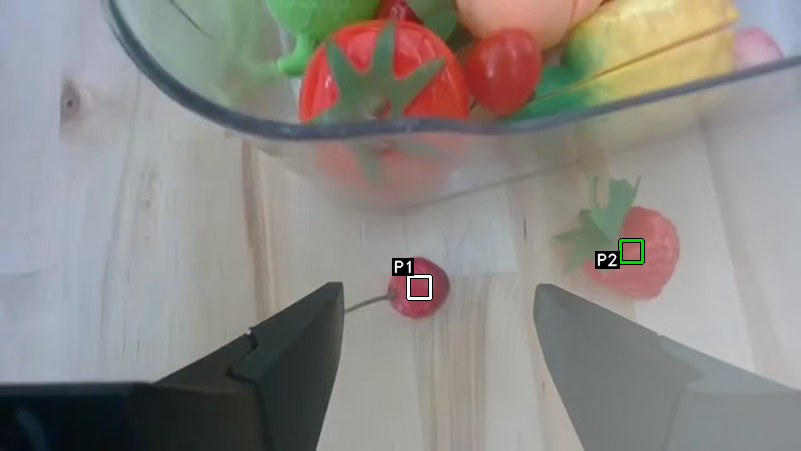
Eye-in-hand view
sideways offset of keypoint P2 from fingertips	Right: 6.7 centimeters.
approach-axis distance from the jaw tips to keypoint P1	3.9 centimeters.
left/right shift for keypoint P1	Left: 0.4 centimeters.
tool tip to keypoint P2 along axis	2.9 centimeters.
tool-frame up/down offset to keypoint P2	Up: 0.2 centimeters.
